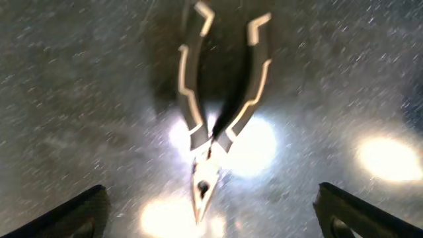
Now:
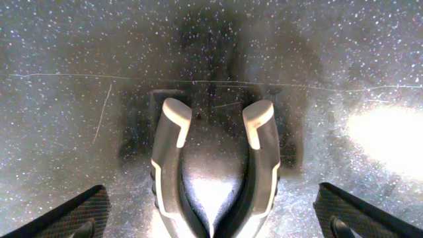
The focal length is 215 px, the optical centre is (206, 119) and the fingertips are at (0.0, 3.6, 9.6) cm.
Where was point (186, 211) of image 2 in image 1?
[199, 94]
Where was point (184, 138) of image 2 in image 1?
[206, 29]
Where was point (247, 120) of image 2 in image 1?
[251, 21]
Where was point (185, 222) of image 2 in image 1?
[197, 101]
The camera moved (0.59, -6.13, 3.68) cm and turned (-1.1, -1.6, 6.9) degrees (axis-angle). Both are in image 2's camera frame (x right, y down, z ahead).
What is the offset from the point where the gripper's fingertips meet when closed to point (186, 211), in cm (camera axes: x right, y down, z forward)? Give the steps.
In image 1: (199, 94)
Lens distortion: small
Corrected for the turn = (199, 94) rotated by (1.1, 1.6, -6.9) degrees = (202, 90)
Parallax in y = 90 - 211 = -121 px
Pixels from centre = 90 - 119 = -29 px
Depth = (focal length · move down - pixels from centre · move ahead) / parallax = (215 · (-6.13) - (-29) · 3.68) / (-121) = (-1317.95 - (-106.72)) / (-121) = -1211.23 / (-121) = 10.0 cm
Right of the camera = (x - centre x) · depth / focal length = (186 - 206) · 10.0 / 215 = -0.9 cm
Down from the camera = (y - centre y) · depth / focal length = (211 - 119) · 10.0 / 215 = 4.3 cm
Offset = (right, down, depth) - fingertips = (-0.9, 4.3, 10.0) - (0.0, 3.6, 9.6) = (-0.9, 0.7, 0.4) cm
Between the fingers? yes
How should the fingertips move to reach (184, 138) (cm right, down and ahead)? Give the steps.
In image 1: (206, 29)
Lens distortion: small
Corrected for the turn = (206, 29) rotated by (1.1, 1.6, -6.9) degrees = (201, 24)
Parallax in y = 24 - 138 = -114 px
Pixels from centre = 24 - 119 = -95 px
Depth = (focal length · move down - pixels from centre · move ahead) / parallax = (215 · (-6.13) - (-95) · 3.68) / (-114) = (-1317.95 - (-349.6)) / (-114) = -968.35 / (-114) = 8.5 cm
Right of the camera = (x - centre x) · depth / focal length = (184 - 206) · 8.5 / 215 = -0.9 cm
Down from the camera = (y - centre y) · depth / focal length = (138 - 119) · 8.5 / 215 = 0.8 cm
Offset = (right, down, depth) - fingertips = (-0.9, 0.8, 8.5) - (0.0, 3.6, 9.6) = (-0.9, -2.8, -1.1) cm
Between the fingers? no
